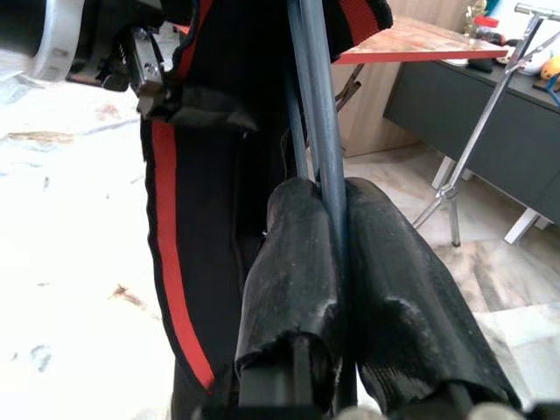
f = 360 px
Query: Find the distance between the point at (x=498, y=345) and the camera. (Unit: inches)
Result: 40.5 in.
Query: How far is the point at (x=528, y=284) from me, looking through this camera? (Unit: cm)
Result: 124.8 cm.
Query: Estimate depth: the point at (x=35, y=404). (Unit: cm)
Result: 77.1 cm.
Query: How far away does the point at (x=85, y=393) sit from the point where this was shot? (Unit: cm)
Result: 79.9 cm.
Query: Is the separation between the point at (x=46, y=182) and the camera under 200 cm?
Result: Yep.
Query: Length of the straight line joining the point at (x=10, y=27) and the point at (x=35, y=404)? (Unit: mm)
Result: 919 mm.
